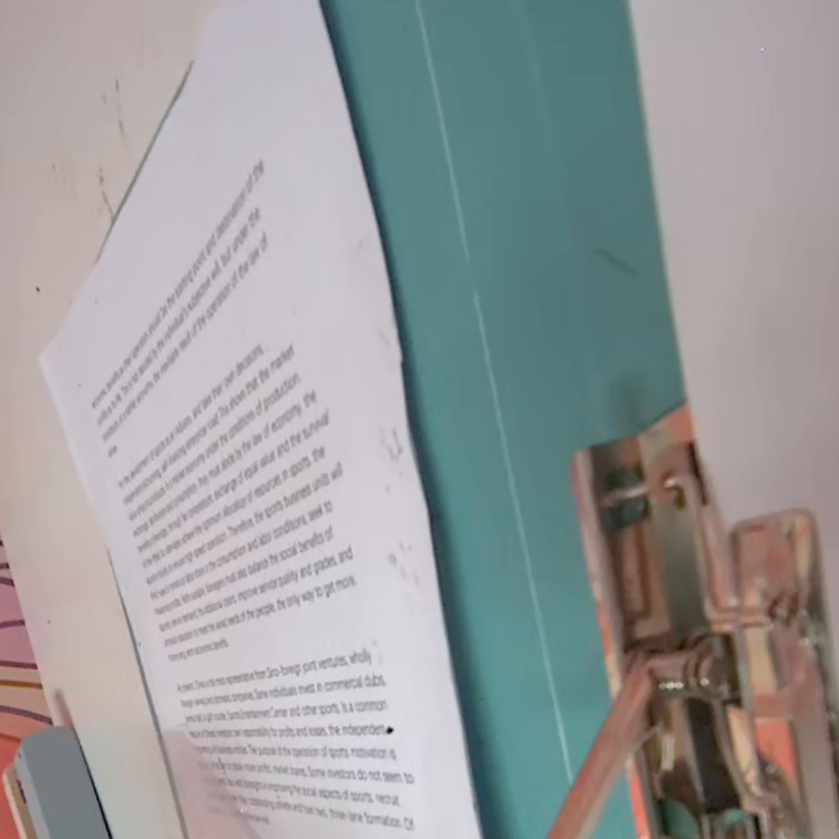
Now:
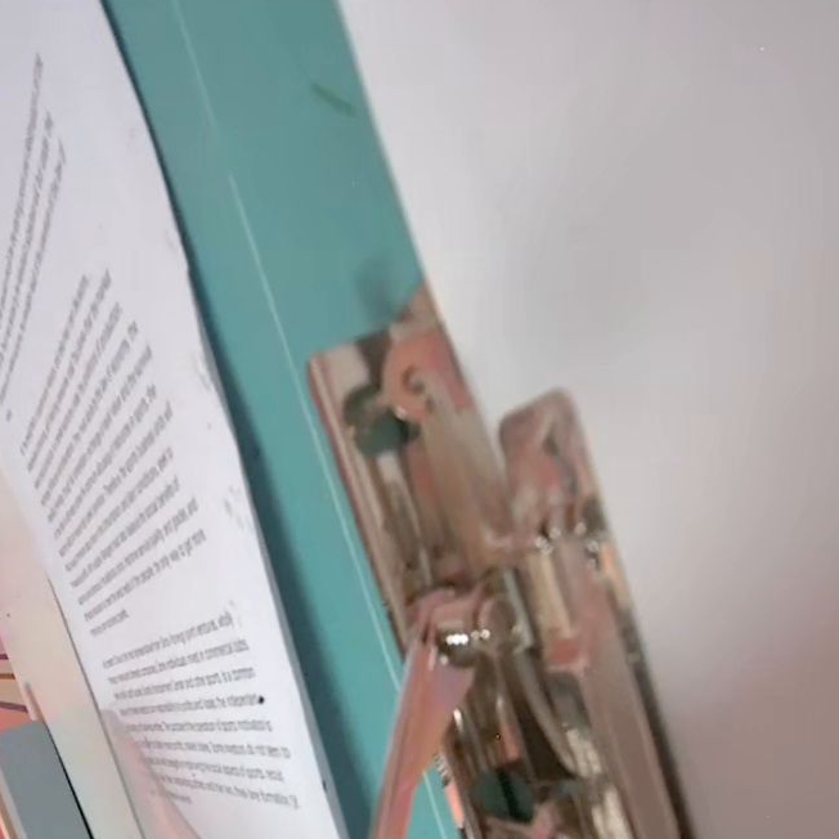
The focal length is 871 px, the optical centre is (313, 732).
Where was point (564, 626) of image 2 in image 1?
[769, 686]
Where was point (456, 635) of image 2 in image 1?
[672, 682]
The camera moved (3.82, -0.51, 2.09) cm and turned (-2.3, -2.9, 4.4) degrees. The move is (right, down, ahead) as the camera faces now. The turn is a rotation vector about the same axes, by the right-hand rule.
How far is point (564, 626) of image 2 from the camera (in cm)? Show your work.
Same point in image 1: (769, 686)
Lens distortion: small
Corrected for the turn = (769, 686) rotated by (2.3, 2.9, -4.4) degrees = (822, 611)
Shift in x = 822 - 564 = 258 px
Pixels from centre = 822 - 313 = 509 px
Depth = (focal length * move right - pixels from centre * move ahead) / shift = (871 * 3.82 - 509 * 2.09) / 258 = (3327.22 - 1063.81) / 258 = 2263.41 / 258 = 8.8 cm
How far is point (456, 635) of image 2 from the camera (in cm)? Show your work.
Same point in image 1: (672, 682)
Lens distortion: small
Corrected for the turn = (672, 682) rotated by (2.3, 2.9, -4.4) degrees = (720, 615)
Shift in x = 720 - 456 = 264 px
Pixels from centre = 720 - 313 = 407 px
Depth = (focal length * move right - pixels from centre * move ahead) / shift = (871 * 3.82 - 407 * 2.09) / 264 = (3327.22 - 850.63) / 264 = 2476.59 / 264 = 9.4 cm
